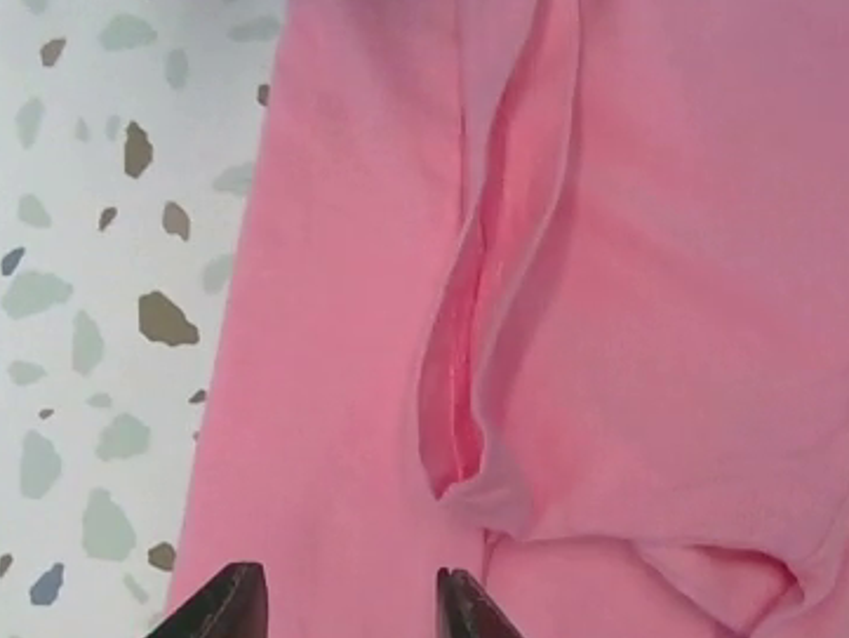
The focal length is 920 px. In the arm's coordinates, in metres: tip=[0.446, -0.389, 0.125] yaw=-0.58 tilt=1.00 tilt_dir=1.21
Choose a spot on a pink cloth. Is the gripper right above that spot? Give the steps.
Pink cloth: pixel (683, 295)
Going straight down, the gripper lands at: (490, 571)
Error right in the image ≈ 0.052 m
Error up in the image ≈ 0.074 m
Image right, in the arm's axes = (cos(yaw), sin(yaw)) = (cos(-0.58), sin(-0.58)) = (0.836, -0.548)
Image up, in the arm's axes = (-sin(yaw), cos(yaw)) = (0.548, 0.836)
Move = error right × image right + error up × image up = 0.052 × (0.836, -0.548) + 0.074 × (0.548, 0.836) = (0.084, 0.033) m
Target = tip + move = (0.446, -0.389) + (0.084, 0.033) = (0.530, -0.356) m
Distance to move = √(0.084² + 0.033²) = 0.090 m
Lined up (within 0.02 m)? 0.090 ≥ 0.02, so no
